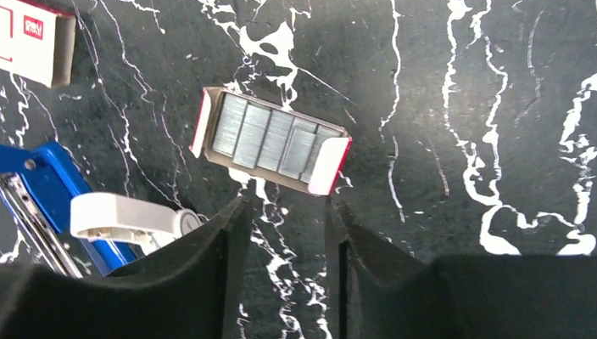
Q1. Which one is farther, camera-wise: point [212, 127] or point [113, 257]? Answer in a sentence.
A1. In this photo, of point [212, 127] and point [113, 257], the more distant one is point [113, 257].

Q2. Does point [313, 313] lie beyond 20 inches of the camera?
A2. No

Q3. Measure point [212, 127] to point [111, 256], straight line. A rough figure will do. Answer in a sentence.
A3. The real-world distance between point [212, 127] and point [111, 256] is approximately 5 inches.

Q4. Which is closer to where the photo was taken from, point [521, 304] or point [111, 256]? Answer in a sentence.
A4. When point [521, 304] and point [111, 256] are compared by distance to the camera, the closer is point [521, 304].

Q5. How far does the camera sit from point [418, 171]? A rough figure will do. Tell me briefly.
A5. Looking through the camera, point [418, 171] is about 8 inches away.

